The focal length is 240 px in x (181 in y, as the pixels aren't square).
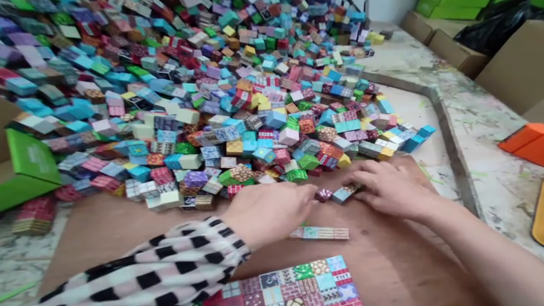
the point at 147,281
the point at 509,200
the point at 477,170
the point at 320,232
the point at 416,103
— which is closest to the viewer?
the point at 147,281

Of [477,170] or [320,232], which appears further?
[477,170]

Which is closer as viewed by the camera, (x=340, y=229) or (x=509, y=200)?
(x=340, y=229)

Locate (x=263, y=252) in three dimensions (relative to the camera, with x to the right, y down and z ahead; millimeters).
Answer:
(-11, 172, 294)

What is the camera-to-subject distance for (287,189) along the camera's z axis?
24.8cm

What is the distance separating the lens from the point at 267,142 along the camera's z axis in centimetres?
34.7

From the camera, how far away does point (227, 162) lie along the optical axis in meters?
0.352

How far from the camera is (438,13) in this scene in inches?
34.81

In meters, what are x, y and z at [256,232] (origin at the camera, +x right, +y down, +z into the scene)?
(-0.015, 0.099, 0.219)

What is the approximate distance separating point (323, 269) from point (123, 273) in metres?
0.191

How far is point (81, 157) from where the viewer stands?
365 mm

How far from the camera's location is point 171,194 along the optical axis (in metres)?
0.327

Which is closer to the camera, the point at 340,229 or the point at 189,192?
the point at 340,229

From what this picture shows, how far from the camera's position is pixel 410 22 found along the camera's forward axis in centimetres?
95.2

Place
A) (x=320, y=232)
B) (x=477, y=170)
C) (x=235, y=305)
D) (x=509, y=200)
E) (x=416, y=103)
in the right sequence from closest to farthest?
(x=235, y=305)
(x=320, y=232)
(x=509, y=200)
(x=477, y=170)
(x=416, y=103)

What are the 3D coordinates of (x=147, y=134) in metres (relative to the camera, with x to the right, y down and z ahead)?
(-0.162, -0.028, 0.367)

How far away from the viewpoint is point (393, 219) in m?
0.307

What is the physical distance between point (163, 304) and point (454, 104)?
73.1 centimetres

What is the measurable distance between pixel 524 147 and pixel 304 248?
0.502m

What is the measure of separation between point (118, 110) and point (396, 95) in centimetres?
58.2

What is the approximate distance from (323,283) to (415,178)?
0.270 metres

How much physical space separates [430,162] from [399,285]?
289 mm

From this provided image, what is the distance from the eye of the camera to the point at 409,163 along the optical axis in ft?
1.319
